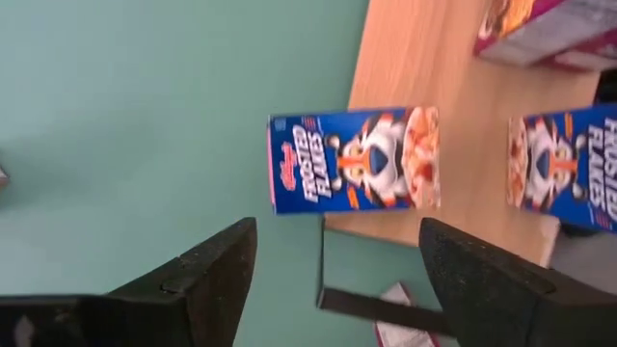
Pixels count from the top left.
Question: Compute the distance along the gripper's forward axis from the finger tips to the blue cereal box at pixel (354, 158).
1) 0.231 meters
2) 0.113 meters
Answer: 2

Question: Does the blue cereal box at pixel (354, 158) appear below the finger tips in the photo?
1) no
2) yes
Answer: 1

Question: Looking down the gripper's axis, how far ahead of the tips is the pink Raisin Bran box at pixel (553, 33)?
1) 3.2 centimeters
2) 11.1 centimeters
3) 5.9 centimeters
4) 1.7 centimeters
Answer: 2

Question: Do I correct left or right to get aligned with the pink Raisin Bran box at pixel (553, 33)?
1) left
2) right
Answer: 2

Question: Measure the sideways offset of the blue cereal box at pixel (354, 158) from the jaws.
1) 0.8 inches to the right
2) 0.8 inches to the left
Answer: 1

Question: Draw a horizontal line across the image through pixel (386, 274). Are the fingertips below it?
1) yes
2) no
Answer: 2

